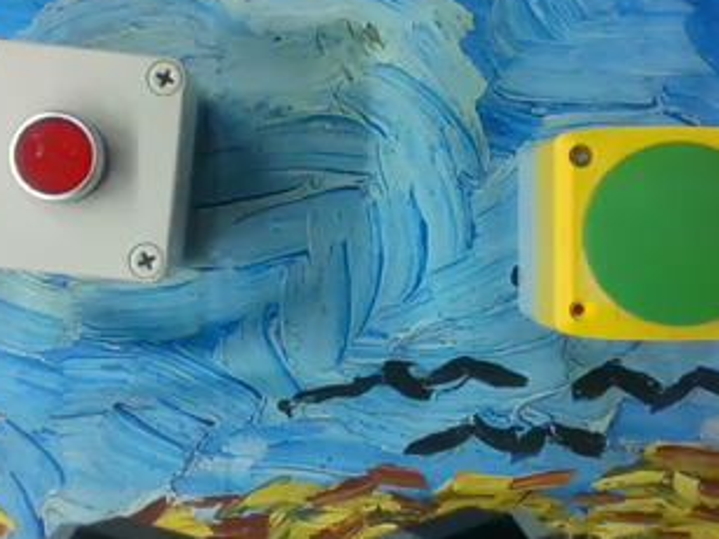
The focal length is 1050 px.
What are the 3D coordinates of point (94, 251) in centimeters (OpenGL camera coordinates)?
(-8.5, 0.6, -33.7)

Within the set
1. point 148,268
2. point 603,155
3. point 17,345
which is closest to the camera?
point 148,268

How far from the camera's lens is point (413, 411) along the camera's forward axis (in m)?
0.430

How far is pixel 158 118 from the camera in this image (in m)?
0.337

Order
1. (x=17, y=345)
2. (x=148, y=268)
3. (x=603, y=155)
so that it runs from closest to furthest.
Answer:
(x=148, y=268)
(x=603, y=155)
(x=17, y=345)

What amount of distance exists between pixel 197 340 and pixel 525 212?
139 mm

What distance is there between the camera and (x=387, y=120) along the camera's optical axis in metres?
0.422

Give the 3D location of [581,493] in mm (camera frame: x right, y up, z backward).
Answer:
(88, -89, -430)

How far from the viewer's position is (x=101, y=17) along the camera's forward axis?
41.4cm

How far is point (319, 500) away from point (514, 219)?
13.7cm

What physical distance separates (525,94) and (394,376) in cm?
12.5

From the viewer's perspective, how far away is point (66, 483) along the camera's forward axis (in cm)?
42.1

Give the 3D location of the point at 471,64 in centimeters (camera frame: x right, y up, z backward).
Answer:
(4.5, 8.2, -42.2)

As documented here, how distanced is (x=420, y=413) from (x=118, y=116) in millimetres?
175

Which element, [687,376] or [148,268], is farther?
[687,376]

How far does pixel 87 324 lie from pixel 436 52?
0.579ft

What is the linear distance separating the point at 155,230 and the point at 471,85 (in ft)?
0.499

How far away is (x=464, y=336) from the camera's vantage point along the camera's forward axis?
0.427 m

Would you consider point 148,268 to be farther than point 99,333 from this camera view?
No

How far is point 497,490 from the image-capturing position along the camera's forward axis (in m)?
0.429

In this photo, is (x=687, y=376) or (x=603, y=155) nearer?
(x=603, y=155)

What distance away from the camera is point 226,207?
421 millimetres

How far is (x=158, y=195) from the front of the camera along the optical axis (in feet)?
1.109
